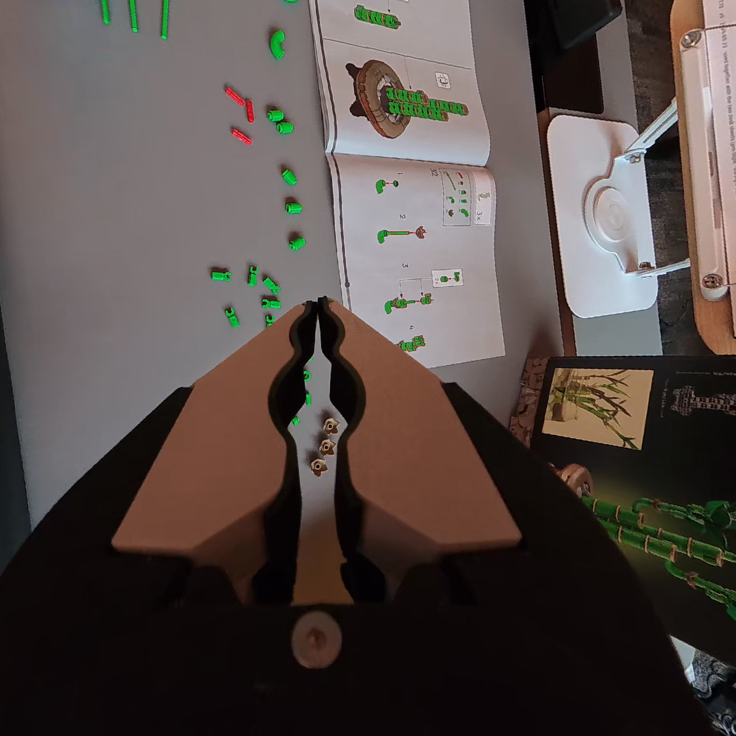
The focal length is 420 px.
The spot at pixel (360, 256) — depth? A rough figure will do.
Around 36 centimeters
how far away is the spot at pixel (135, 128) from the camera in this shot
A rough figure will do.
Around 27 centimeters
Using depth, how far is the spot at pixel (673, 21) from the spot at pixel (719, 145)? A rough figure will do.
Around 12 centimeters
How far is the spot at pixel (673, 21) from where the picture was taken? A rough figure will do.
Around 37 centimeters
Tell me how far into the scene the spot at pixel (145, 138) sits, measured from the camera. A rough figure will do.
Around 28 centimeters
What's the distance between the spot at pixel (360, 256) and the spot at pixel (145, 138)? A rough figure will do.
Around 19 centimeters
